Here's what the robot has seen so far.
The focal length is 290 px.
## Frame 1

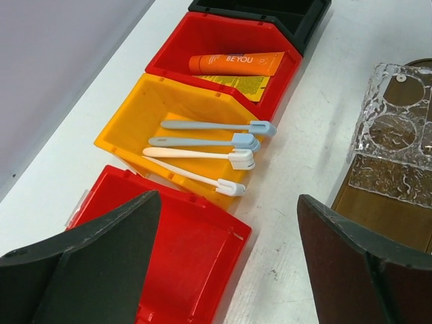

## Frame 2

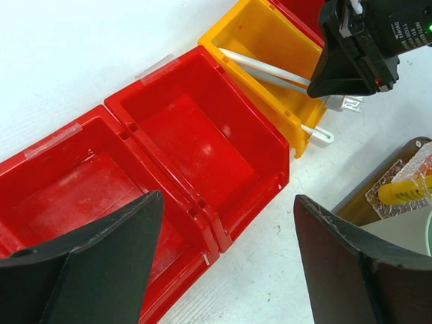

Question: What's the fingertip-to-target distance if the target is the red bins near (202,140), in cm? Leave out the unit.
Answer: 21.9

